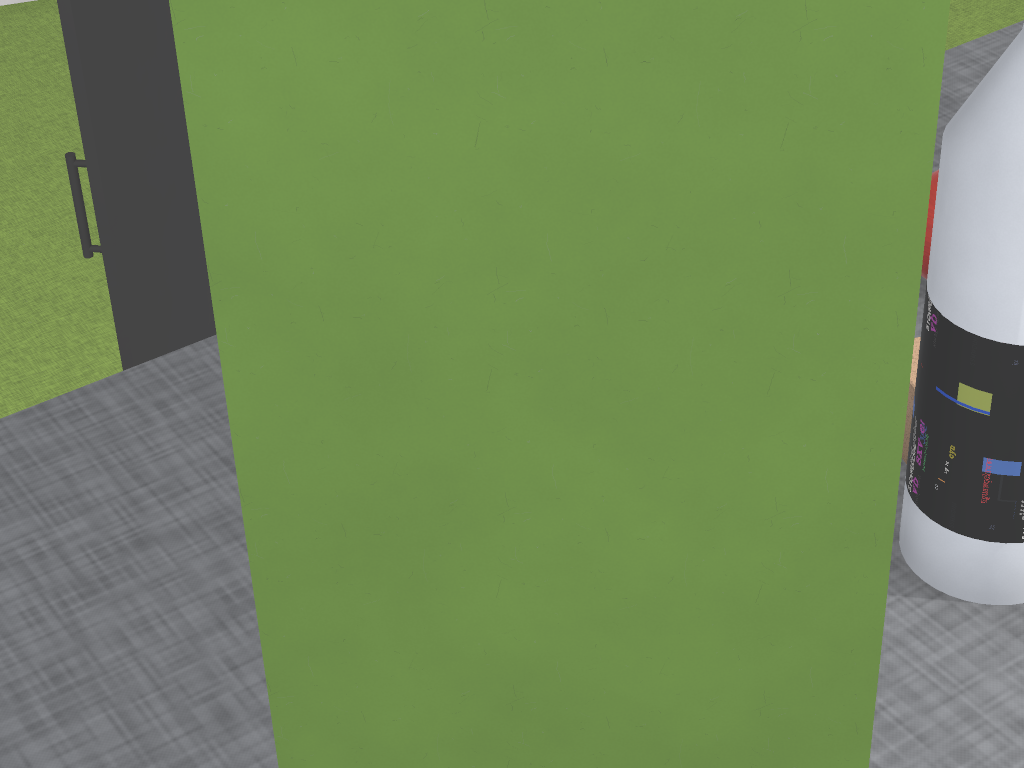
Q1. Which sits closer to the camera, the spot at x=126, y=149 or the spot at x=17, y=149, in this frame? Return JSON.
A1. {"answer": "spot at x=126, y=149"}

Q2. Can you measure the spot at x=499, y=517 to the spot at x=17, y=149? [centimeters] Return JSON.
A2. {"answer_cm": 254.6}

Q3. Estimate depth: the spot at x=908, y=438. [centimeters] Return JSON.
A3. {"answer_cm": 106.8}

Q4. i need the depth for the spot at x=555, y=184
[centimeters] Return JSON.
A4. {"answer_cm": 58.1}

Q5. Estimate the camera's range to the spot at x=344, y=235. [centimeters] Return JSON.
A5. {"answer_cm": 59.6}

Q6. Depth estimate for the spot at x=721, y=752, please. [centimeters] Return JSON.
A6. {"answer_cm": 71.4}

